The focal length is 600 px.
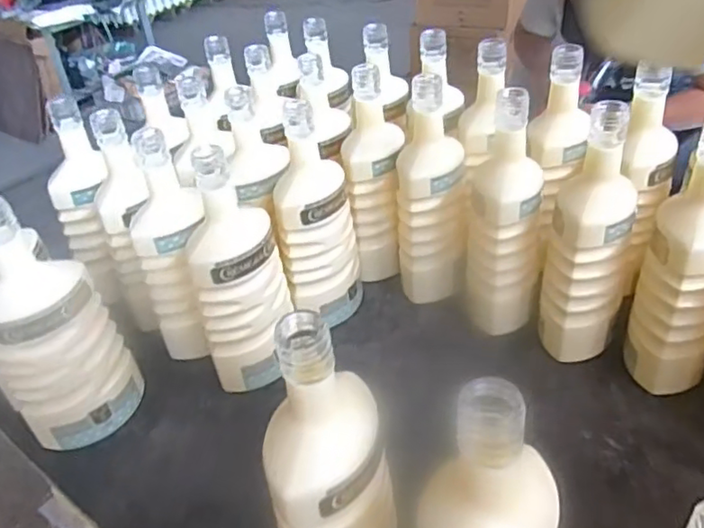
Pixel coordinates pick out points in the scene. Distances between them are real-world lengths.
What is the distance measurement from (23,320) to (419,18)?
2.372m

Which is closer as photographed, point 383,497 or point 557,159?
point 383,497

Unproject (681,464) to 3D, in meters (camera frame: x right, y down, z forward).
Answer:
(0.282, 0.172, 0.516)

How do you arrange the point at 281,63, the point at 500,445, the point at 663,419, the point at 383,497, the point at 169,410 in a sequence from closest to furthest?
the point at 500,445 < the point at 383,497 < the point at 663,419 < the point at 169,410 < the point at 281,63

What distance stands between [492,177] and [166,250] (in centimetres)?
32.6

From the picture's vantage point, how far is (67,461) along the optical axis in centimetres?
59.5

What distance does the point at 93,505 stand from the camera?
536 mm

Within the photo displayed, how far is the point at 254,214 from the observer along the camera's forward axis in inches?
22.93

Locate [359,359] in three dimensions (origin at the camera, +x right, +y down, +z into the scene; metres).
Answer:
(0.008, 0.105, 0.665)

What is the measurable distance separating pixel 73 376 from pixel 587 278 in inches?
19.15

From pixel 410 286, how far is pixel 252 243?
212mm

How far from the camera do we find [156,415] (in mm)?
628

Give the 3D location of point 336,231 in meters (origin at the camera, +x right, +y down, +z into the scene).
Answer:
(-0.017, -0.035, 0.646)

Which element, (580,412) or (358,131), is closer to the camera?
(580,412)

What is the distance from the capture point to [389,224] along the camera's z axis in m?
0.710

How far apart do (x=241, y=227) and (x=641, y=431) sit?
412mm

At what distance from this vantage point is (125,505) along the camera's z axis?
53.5 cm

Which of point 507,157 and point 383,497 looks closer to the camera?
point 383,497

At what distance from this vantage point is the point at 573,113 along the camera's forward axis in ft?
2.096

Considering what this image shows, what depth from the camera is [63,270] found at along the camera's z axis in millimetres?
541

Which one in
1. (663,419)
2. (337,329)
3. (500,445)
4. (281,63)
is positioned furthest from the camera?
(281,63)

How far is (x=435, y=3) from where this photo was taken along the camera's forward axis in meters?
2.463

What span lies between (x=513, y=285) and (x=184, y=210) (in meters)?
0.348
